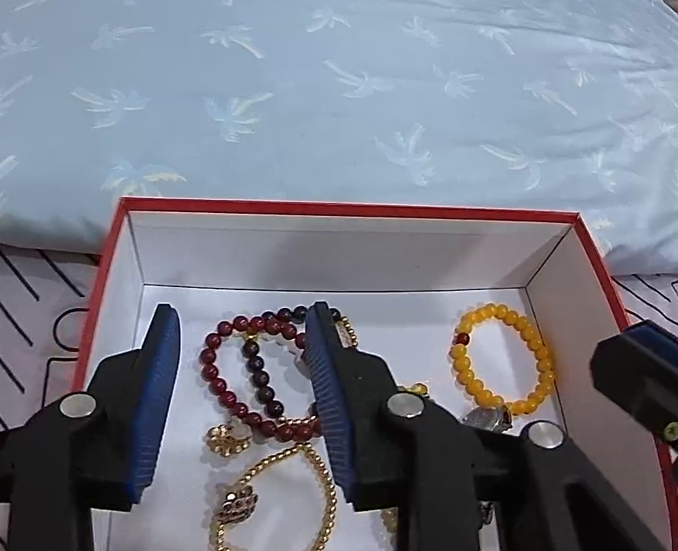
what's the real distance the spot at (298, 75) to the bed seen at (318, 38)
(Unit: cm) roughly 6.1 centimetres
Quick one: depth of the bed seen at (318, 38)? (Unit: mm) Estimated at 341 millimetres.
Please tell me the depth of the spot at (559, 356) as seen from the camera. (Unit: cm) I'd say 24.6 centimetres.
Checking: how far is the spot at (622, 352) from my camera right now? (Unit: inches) Approximately 4.9 inches.
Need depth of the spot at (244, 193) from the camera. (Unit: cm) I'd say 23.5 centimetres.
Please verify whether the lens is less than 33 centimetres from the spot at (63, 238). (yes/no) Yes
